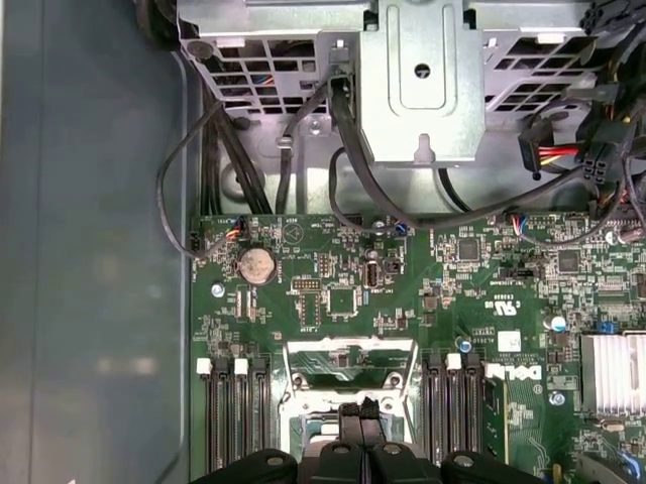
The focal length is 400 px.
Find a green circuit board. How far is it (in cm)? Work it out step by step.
Pixel: (438, 289)
Endpoints: (190, 347), (578, 350)
Apparent span = √((578 − 190)² + (350 − 347)²) = 388 px
Real span ≈ 22.4 cm
Distance from the camera = focal length × real span ÷ apparent span = 400 × 22.4 ÷ 388 = 23.1 cm
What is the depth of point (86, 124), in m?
0.143
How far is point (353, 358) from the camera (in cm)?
23.0
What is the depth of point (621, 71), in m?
0.159
